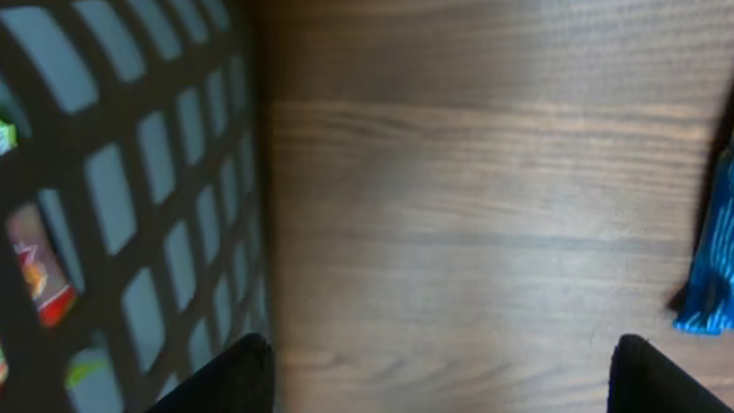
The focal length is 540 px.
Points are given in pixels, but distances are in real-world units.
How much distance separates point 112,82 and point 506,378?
0.277m

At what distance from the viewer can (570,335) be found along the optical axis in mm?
305

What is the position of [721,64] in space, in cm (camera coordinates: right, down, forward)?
(15.6, -6.3, 21.7)

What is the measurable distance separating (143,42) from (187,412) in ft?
0.391

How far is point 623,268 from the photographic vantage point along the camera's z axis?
27.7cm

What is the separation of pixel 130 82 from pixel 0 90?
0.043 metres

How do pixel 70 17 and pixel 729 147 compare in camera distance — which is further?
pixel 729 147

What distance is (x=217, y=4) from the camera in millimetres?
215

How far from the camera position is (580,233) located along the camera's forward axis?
0.272 m

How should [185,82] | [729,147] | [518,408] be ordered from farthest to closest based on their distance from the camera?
[518,408]
[729,147]
[185,82]

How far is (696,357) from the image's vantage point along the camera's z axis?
296mm

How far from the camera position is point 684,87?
0.225 meters

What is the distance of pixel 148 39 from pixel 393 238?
16.8cm

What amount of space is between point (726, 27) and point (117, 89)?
0.757 ft

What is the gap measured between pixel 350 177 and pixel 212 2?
108mm

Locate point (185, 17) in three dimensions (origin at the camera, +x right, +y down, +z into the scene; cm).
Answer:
(-5.9, -6.3, 18.4)

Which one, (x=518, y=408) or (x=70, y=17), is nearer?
(x=70, y=17)

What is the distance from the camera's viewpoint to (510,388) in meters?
0.334

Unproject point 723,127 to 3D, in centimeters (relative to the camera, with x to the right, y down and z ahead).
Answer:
(16.5, -3.6, 23.0)

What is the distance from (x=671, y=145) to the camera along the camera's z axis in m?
0.239

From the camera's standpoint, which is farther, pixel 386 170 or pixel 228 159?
pixel 386 170

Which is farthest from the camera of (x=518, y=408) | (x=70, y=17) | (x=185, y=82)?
(x=518, y=408)

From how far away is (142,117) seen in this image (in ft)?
0.511
